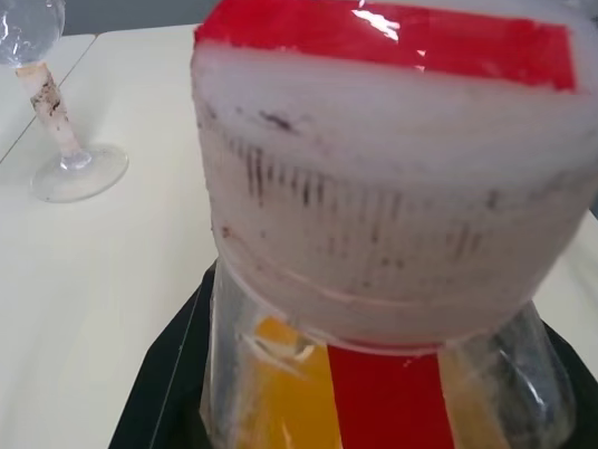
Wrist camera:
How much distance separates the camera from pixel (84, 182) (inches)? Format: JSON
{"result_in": 12.8}
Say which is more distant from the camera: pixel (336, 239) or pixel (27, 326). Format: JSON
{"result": "pixel (27, 326)"}
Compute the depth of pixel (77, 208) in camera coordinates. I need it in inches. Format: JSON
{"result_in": 12.1}
